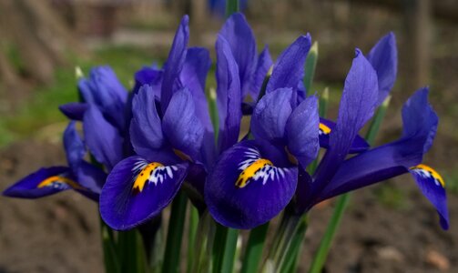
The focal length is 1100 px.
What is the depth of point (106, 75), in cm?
45.4
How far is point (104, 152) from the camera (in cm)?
43.8
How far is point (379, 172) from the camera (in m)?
0.411
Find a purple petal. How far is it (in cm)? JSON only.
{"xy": [351, 116], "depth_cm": 39.6}
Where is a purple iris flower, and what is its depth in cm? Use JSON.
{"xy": [162, 138], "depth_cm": 39.1}
